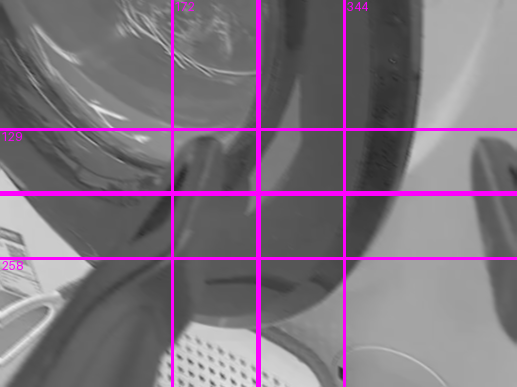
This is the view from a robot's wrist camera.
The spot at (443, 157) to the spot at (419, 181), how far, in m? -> approximately 0.028 m
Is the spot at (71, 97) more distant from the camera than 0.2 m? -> yes
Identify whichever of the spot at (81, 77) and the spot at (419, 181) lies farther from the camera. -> the spot at (81, 77)
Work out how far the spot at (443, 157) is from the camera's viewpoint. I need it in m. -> approximately 0.414 m
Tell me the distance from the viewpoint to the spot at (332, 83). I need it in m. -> approximately 0.266 m
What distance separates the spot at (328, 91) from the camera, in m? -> approximately 0.270 m
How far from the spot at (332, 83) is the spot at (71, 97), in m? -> approximately 0.342 m
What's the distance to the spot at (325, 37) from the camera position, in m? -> approximately 0.257 m
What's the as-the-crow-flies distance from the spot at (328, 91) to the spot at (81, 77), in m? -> approximately 0.335 m
